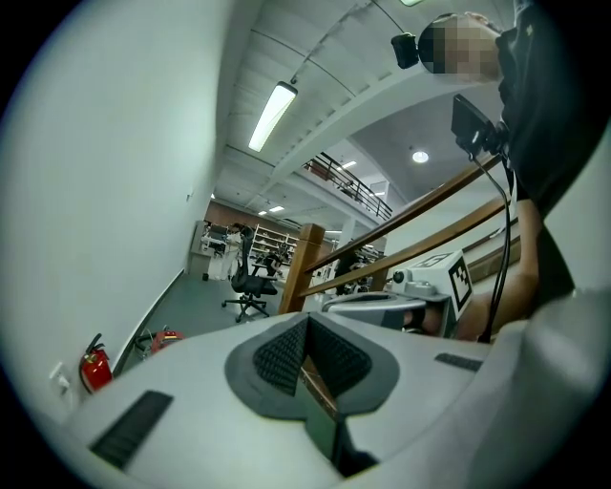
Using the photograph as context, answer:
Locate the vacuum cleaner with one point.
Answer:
(165, 335)

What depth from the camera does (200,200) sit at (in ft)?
7.210

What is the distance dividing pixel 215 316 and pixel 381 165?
6012 millimetres

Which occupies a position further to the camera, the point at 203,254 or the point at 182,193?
the point at 203,254

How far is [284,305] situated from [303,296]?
7.73 inches

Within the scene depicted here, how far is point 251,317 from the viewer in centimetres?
173.1

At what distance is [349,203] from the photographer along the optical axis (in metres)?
3.845

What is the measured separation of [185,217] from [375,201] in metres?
5.368

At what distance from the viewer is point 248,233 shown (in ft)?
5.485

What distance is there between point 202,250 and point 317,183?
2.917m

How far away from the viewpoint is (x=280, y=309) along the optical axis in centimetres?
123.5

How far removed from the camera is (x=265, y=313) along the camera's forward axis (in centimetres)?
178.4

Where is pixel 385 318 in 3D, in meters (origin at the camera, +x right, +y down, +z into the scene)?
(0.073, 0.068, 0.113)

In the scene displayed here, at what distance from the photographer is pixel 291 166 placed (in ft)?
7.738

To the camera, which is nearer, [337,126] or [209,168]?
[337,126]

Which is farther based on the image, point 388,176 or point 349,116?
point 388,176

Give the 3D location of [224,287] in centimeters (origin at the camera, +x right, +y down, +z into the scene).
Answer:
(-144.0, 80.1, 233.9)

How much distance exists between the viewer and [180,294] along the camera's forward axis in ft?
5.059
